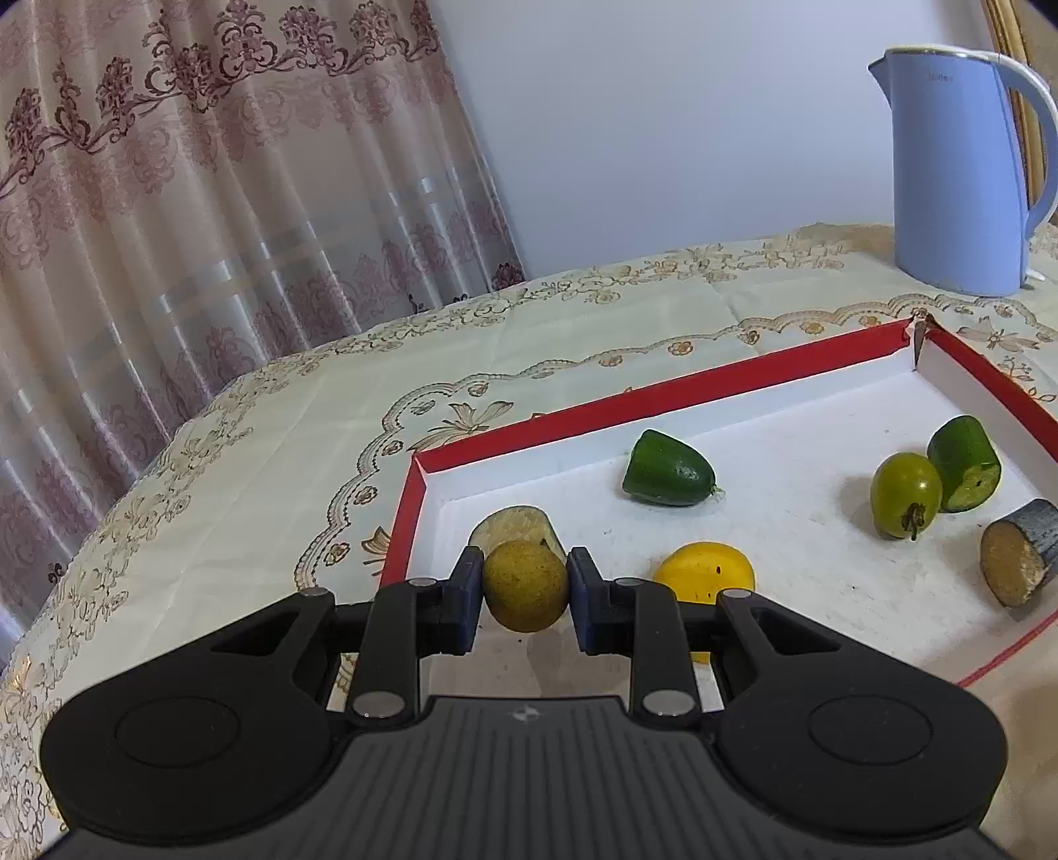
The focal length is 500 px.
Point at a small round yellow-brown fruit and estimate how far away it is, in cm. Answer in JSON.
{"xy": [527, 586], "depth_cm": 12.3}
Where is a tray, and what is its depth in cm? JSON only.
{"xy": [795, 431], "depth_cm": 23.3}
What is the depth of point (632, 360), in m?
0.347
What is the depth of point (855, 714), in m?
0.049
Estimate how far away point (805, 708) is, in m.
0.053
